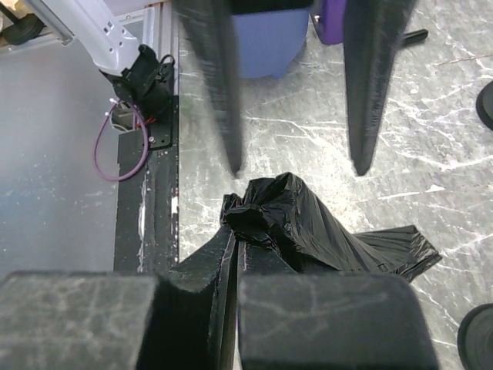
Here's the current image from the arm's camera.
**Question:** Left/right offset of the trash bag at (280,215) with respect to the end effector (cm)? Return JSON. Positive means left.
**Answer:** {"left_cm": -1.8}

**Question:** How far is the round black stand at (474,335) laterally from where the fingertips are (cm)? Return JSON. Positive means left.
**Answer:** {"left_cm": -28.6}

